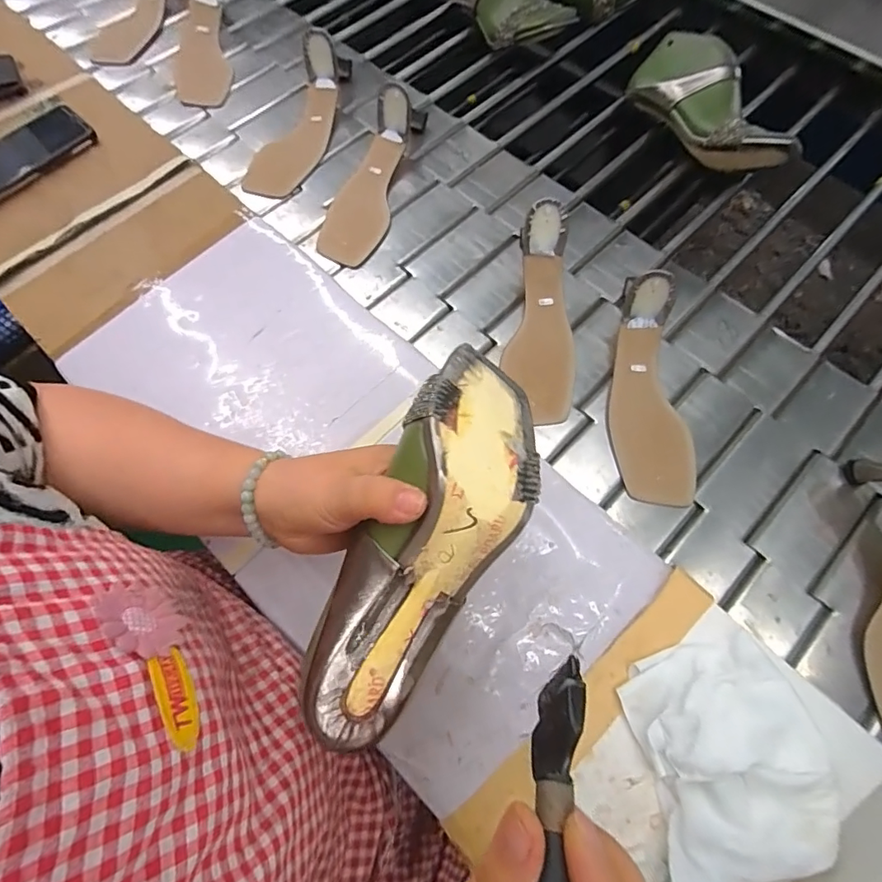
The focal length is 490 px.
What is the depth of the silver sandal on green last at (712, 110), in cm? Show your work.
Opposite edges: (654, 48), (783, 163)
Actual size ≈ 21.2 cm
Apparent size = √((783 - 654)² + (163 - 48)²) = 173 px
Depth = focal length × actual size / apparent size = 490 × 21.2 / 173 = 60.0 cm
